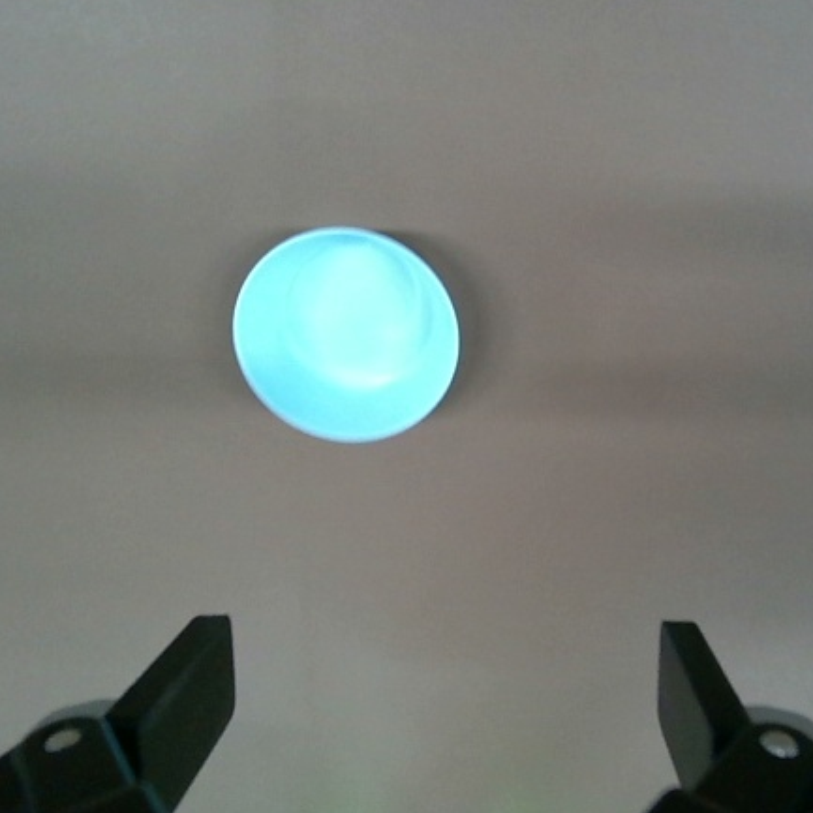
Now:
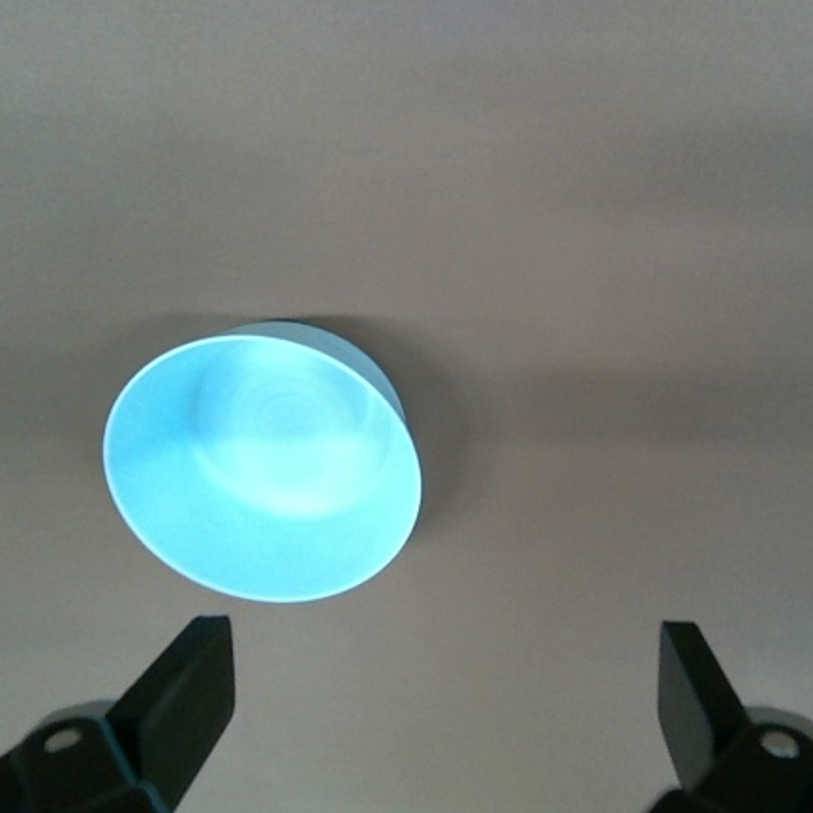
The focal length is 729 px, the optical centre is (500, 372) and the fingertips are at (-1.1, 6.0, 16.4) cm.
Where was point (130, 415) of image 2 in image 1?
[257, 287]
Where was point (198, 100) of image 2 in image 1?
[310, 71]
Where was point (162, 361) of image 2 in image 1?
[282, 247]
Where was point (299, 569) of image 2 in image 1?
[356, 421]
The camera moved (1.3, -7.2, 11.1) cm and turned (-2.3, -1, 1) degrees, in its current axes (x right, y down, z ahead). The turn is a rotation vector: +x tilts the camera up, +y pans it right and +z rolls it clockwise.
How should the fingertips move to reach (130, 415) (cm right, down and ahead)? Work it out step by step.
Match in image 1: (257, 287)
Lens distortion: small
Corrected for the turn = (257, 287) rotated by (2.3, 1, -1) degrees = (268, 262)
Disparity in y = 262 − 415 = -153 px
Pixels from centre = 262 − 372 = -110 px
Depth = (focal length × move down − pixels from centre × move ahead) ÷ disparity = (729 × (-7.2) − (-110) × 11.1) ÷ (-153) = (-5248.8 − (-1221)) ÷ (-153) = -4027.8 ÷ (-153) = 26.3 cm
Right of the camera ≈ -13.5 cm
Down from the camera ≈ 1.6 cm
Offset = (right, down, depth) − fingertips = (-13.5, 1.6, 26.3) − (-1.1, 6.0, 16.4) = (-12.4, -4.4, 9.9) cm
Between the fingers? no
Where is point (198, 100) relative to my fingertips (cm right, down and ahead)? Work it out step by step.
Match in image 1: (310, 71)
Lens distortion: small
Corrected for the turn = (310, 71) rotated by (2.3, 1, -1) degrees = (315, 41)
Disparity in x = 315 − 198 = 117 px
Pixels from centre = 315 − 500 = -185 px
Depth = (focal length × move right − pixels from centre × move ahead) ÷ disparity = (729 × 1.3 − (-185) × 11.1) ÷ 117 = (947.7 − (-2053.5)) ÷ 117 = 3001.2 ÷ 117 = 25.7 cm
Right of the camera ≈ -10.7 cm
Down from the camera ≈ -9.7 cm
Offset = (right, down, depth) − fingertips = (-10.7, -9.7, 25.7) − (-1.1, 6.0, 16.4) = (-9.6, -15.7, 9.3) cm
Between the fingers? no
